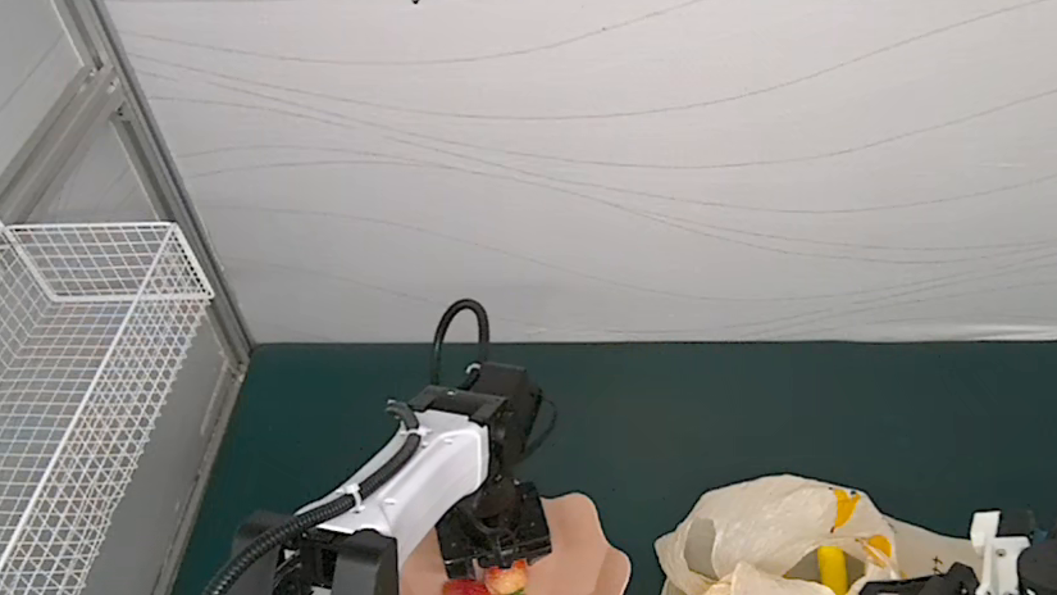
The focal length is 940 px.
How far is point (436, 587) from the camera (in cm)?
97.9
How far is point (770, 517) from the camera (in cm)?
93.0
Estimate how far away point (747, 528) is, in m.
0.93
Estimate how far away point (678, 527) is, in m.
1.00
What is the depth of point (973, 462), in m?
1.13
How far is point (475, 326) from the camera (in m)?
0.88
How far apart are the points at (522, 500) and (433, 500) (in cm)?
26.5
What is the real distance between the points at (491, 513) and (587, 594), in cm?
19.9
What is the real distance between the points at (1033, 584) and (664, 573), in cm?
46.5
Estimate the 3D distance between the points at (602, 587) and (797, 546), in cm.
20.8
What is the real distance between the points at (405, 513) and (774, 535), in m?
0.44
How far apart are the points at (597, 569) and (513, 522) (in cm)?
15.7
